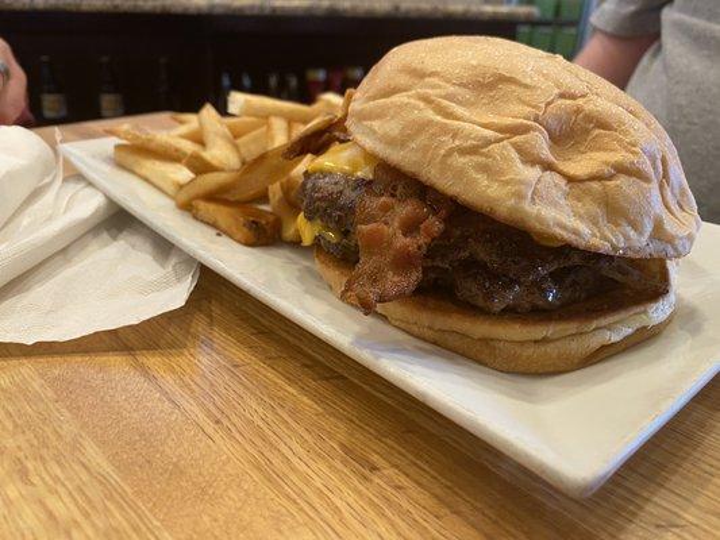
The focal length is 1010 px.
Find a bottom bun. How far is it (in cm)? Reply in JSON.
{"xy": [523, 328], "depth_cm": 31.0}
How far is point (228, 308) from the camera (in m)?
0.368
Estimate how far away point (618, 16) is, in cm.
56.4
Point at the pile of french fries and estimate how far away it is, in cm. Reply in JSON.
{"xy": [231, 162], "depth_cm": 43.1}
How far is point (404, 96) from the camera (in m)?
0.326
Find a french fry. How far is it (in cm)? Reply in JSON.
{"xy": [156, 142], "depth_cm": 43.9}
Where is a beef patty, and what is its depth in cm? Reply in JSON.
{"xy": [450, 249], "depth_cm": 31.8}
